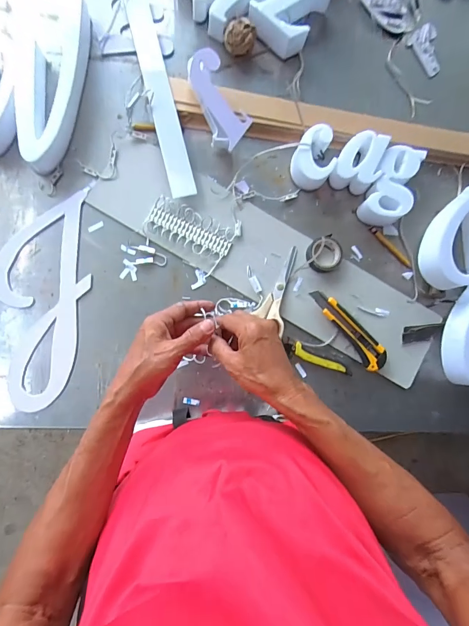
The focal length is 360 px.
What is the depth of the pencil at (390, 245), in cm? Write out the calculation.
Opposite edges: (371, 227), (411, 268)
Physical size across the line of sight ≈ 9.8 cm
Size in the image = sqrt((411 - 371)^2 + (268 - 227)^2) = 57 px
Distance = focal length * physical size / size in the image = 360 * 9.8 / 57 = 61.9 cm
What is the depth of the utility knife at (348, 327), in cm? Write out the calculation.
Opposite edges: (318, 291), (379, 370)
Physical size across the line of sight ≈ 16.4 cm
Size in the image = sqrt((379 - 318)^2 + (370 - 291)^2) = 100 px
Distance = focal length * physical size / size in the image = 360 * 16.4 / 100 = 59.0 cm
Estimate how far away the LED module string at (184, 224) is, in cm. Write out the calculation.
Opposite edges: (150, 209), (230, 247)
Physical size across the line of sight ≈ 14.3 cm
Size in the image = sqrt((230 - 150)^2 + (247 - 209)^2) = 89 px
Distance = focal length * physical size / size in the image = 360 * 14.3 / 89 = 57.8 cm
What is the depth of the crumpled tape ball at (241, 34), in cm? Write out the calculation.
Opposite edges: (239, 17), (239, 57)
Physical size across the line of sight ≈ 6.5 cm
Size in the image = 57 - 17 = 40 px
Distance = focal length * physical size / size in the image = 360 * 6.5 / 40 = 58.5 cm
